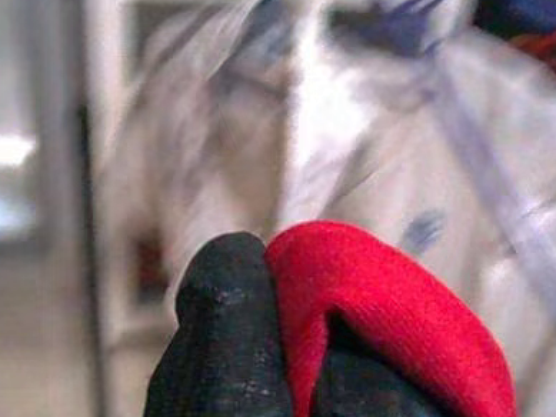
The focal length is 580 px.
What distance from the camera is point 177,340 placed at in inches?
2.57

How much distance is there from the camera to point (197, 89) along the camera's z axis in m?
0.657

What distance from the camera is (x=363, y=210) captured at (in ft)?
2.053

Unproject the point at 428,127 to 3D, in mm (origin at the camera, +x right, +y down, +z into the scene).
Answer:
(175, -95, 701)

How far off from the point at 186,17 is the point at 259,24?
0.087 meters

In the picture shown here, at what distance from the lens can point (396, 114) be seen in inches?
28.03

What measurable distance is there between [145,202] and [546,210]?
47.9 cm

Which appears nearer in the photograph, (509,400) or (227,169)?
(509,400)

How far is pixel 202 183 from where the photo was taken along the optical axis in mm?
684

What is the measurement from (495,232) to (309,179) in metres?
0.255

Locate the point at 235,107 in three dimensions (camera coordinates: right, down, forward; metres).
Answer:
(-0.049, -0.112, 0.645)

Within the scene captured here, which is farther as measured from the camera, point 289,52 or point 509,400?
point 289,52

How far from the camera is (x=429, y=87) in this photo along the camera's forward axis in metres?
0.690

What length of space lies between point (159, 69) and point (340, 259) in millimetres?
664

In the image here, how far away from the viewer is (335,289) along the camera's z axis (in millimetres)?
67

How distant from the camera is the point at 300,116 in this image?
57.4cm

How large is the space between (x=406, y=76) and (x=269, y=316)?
677mm

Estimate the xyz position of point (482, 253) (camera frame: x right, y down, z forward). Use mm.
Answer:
(243, 54, 716)

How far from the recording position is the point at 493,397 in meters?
0.066

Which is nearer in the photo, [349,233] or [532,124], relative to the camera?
[349,233]
